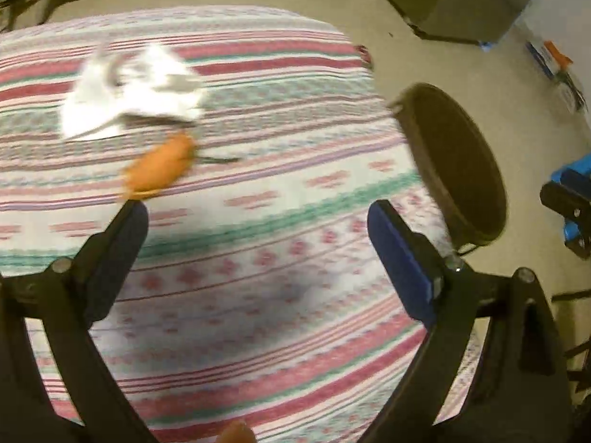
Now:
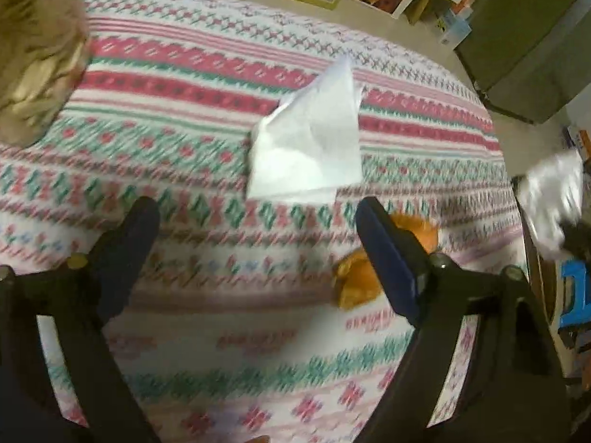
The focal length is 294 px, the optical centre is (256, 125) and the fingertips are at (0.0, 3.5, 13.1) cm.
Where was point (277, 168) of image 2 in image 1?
[76, 117]
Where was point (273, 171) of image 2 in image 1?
[75, 119]
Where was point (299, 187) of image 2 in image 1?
[92, 125]
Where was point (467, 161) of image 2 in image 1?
[289, 82]
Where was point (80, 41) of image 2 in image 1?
out of view
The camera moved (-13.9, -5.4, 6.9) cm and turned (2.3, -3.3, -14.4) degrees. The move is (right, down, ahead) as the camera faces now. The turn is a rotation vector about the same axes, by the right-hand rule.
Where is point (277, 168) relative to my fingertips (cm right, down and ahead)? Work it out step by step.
Match in image 1: (76, 117)
Lens distortion: too large to triangulate
Estimated depth ≈ 14.2 cm
Right of the camera = (x - centre x) * depth / focal length = (277 - 256) * 14.2 / 294 = 1.0 cm
Down from the camera = (y - centre y) * depth / focal length = (168 - 125) * 14.2 / 294 = 2.1 cm
Offset = (right, down, depth) - fingertips = (1.0, 2.1, 14.2) - (0.0, 3.5, 13.1) = (1.0, -1.4, 1.1) cm
Between the fingers? maybe
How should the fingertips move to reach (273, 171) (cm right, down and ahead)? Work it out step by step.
Match in image 1: (75, 119)
Lens distortion: too large to triangulate
Estimated depth ≈ 14.2 cm
Right of the camera = (x - centre x) * depth / focal length = (273 - 256) * 14.2 / 294 = 0.8 cm
Down from the camera = (y - centre y) * depth / focal length = (171 - 125) * 14.2 / 294 = 2.2 cm
Offset = (right, down, depth) - fingertips = (0.8, 2.2, 14.2) - (0.0, 3.5, 13.1) = (0.8, -1.3, 1.1) cm
Between the fingers? maybe
